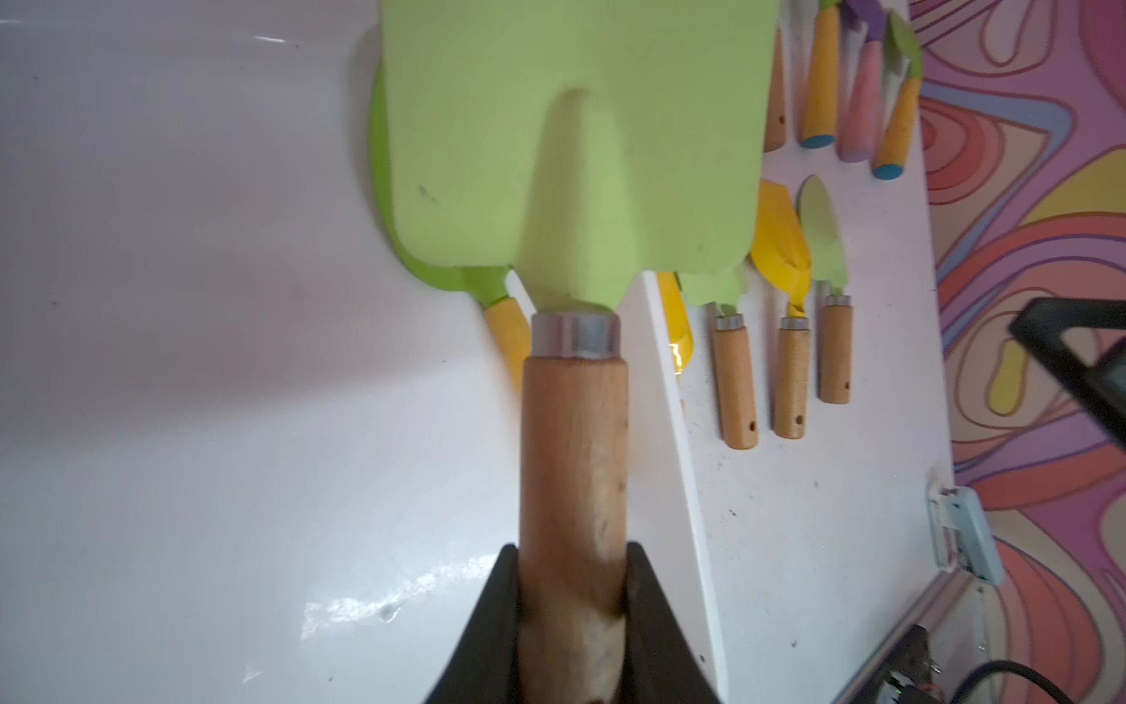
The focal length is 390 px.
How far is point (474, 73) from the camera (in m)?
0.075
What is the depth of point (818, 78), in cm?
32.9
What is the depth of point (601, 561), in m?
0.075
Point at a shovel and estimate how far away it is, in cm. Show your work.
Position in the image: (815, 206)
Edge pixels: (816, 176), (841, 403)
Size in the image = √((841 - 816)² + (403 - 176)²) = 228 px
Actual size ≈ 19.2 cm
Distance = focal length · actual size / size in the image = 390 · 19.2 / 228 = 32.8 cm
